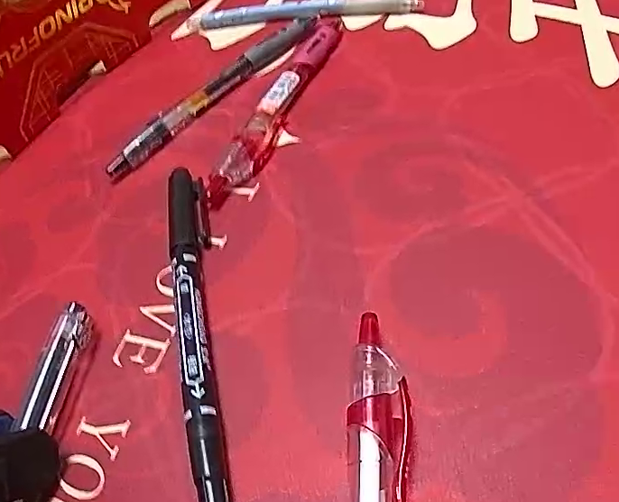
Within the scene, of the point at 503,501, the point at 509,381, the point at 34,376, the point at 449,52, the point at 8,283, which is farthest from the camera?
the point at 449,52

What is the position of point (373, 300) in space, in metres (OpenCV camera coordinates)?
(0.019, 0.015, 0.164)

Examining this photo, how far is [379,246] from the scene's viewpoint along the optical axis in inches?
7.02

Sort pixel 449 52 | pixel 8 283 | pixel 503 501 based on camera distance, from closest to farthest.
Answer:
pixel 503 501 → pixel 8 283 → pixel 449 52

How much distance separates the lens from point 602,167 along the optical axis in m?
0.19

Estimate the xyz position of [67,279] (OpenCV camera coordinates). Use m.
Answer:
(-0.093, 0.006, 0.202)

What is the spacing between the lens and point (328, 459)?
13.4 centimetres

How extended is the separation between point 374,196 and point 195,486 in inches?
4.41

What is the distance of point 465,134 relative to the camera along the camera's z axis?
209 millimetres

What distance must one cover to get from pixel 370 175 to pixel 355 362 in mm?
84

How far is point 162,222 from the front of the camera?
209 millimetres

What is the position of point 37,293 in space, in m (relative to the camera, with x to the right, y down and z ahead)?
(-0.107, 0.010, 0.202)

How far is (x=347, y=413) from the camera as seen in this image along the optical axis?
0.13 meters

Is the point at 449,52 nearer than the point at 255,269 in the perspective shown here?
No

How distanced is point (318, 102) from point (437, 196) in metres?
0.08

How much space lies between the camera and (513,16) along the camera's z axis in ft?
0.91

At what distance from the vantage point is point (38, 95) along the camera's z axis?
0.28 meters

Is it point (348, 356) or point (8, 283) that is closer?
point (348, 356)

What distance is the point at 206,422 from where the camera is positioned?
0.14 meters

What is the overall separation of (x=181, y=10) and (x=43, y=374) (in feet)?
0.91

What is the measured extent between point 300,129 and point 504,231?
0.10m

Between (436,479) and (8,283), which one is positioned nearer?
(436,479)

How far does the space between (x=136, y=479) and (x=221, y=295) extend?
0.06 metres
